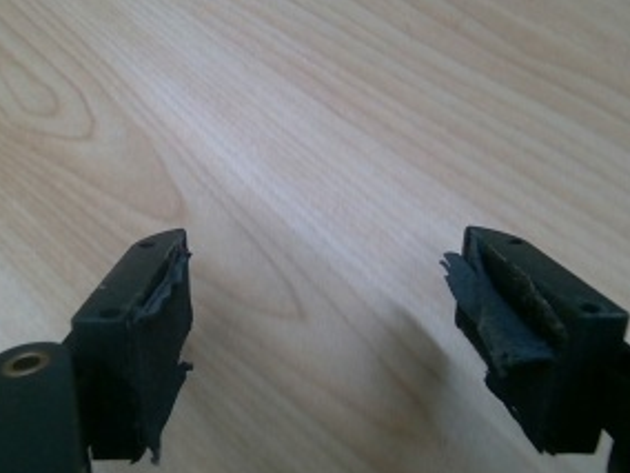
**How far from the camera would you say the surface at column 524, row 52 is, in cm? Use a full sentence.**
In camera coordinates, the surface at column 524, row 52 has a depth of 16.6 cm.

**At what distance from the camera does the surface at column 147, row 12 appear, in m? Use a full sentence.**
Relative to the camera, the surface at column 147, row 12 sits at a depth of 0.152 m.

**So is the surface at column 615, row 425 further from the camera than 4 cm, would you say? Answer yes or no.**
yes

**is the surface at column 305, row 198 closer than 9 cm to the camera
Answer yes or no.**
no

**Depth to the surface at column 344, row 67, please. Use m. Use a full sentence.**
The distance from the camera to the surface at column 344, row 67 is 0.152 m.

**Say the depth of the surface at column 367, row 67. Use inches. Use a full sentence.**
From where the picture was taken, the surface at column 367, row 67 is about 6.0 in away.

